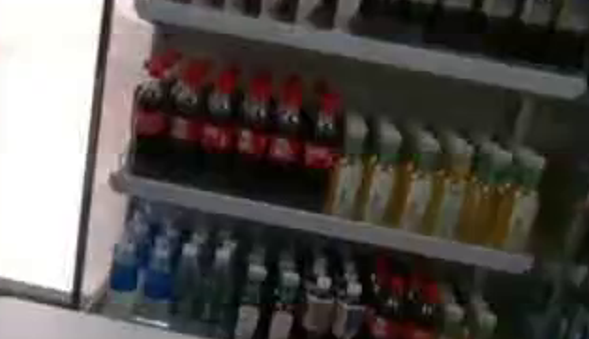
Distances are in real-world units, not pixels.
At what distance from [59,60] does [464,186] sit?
48.97 inches

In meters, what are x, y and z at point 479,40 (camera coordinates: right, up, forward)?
(0.358, 0.251, 1.317)

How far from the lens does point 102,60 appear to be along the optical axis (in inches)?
45.03

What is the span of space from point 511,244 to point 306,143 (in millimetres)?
470

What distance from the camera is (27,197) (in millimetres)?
1928

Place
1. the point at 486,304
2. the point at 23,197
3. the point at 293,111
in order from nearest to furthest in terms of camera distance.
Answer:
the point at 293,111
the point at 486,304
the point at 23,197

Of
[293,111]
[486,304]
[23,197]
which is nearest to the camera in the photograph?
[293,111]

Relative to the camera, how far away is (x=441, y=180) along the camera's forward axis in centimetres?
131.5

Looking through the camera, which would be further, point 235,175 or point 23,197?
point 23,197

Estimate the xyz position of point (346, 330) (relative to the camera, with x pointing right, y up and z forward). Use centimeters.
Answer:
(10.9, -35.2, 134.4)

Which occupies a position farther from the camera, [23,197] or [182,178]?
[23,197]

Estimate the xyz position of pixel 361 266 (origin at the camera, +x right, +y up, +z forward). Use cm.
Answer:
(15.2, -23.2, 147.4)

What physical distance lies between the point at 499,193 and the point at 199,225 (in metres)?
0.66

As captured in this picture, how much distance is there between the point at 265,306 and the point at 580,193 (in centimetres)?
65.9

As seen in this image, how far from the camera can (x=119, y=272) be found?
1.31 meters

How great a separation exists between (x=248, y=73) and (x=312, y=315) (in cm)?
56.9

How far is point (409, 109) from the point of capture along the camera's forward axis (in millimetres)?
1621

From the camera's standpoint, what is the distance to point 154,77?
1292 mm

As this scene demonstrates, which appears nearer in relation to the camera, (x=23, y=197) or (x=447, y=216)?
(x=447, y=216)

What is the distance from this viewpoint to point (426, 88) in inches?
63.67

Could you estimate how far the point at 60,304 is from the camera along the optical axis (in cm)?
197.3

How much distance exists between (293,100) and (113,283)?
1.824ft

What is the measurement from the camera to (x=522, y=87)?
4.203ft
